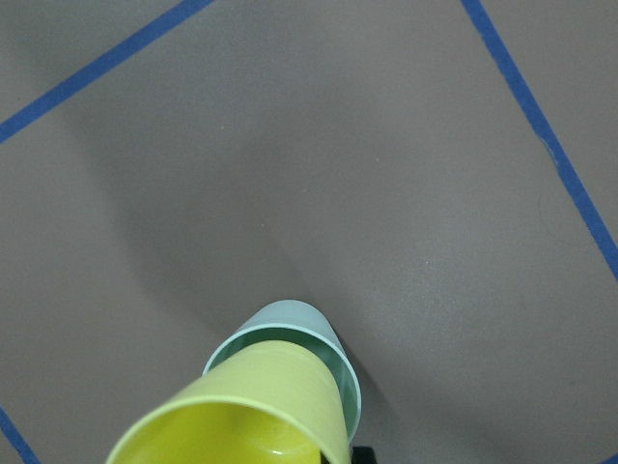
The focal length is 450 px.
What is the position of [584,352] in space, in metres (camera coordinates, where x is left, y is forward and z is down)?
(-0.182, 0.293, 0.080)

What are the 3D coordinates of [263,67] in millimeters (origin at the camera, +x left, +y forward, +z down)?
(28, 275, -101)

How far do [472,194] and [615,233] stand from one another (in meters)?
0.096

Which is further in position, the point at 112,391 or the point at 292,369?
the point at 112,391

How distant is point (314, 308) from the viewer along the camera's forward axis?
11.28 inches

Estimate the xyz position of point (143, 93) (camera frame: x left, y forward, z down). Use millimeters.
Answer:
(103, 278, -86)

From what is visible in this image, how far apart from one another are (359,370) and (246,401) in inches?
7.19

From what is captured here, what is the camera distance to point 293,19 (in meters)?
0.272

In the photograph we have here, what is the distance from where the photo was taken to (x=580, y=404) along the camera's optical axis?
0.297m

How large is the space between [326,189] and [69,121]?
16.8cm

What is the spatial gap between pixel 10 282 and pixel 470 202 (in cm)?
30.4

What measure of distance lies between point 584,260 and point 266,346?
224mm

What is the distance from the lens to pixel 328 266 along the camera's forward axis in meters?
0.288

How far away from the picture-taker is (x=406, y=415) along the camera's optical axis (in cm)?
29.9

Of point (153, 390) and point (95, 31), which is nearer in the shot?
point (95, 31)

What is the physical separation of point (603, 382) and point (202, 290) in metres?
0.273

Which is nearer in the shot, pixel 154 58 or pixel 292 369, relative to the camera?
pixel 292 369

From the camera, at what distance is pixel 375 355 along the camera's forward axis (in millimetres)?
294

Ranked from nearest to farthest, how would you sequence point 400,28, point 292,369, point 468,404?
point 292,369, point 400,28, point 468,404

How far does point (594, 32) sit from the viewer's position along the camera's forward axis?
271mm

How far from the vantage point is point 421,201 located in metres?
0.283

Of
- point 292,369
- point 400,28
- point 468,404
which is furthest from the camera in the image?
point 468,404

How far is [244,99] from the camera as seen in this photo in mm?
278
